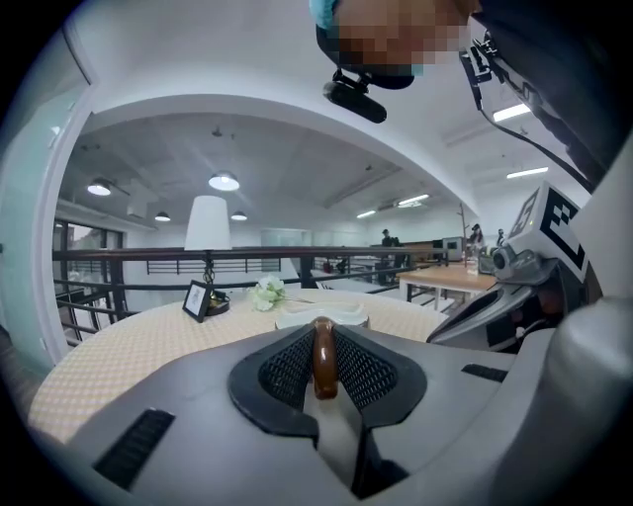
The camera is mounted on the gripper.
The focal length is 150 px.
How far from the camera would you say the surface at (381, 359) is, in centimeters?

Roughly 6.4 centimeters.

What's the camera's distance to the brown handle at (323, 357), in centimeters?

Roughly 9.1 centimeters.

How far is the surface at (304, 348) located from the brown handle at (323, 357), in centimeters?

Roughly 1.6 centimeters.

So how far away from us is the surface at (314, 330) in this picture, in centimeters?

Roughly 10.0 centimeters.

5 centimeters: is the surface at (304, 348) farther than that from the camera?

Yep.

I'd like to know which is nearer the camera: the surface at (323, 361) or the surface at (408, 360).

The surface at (408, 360).

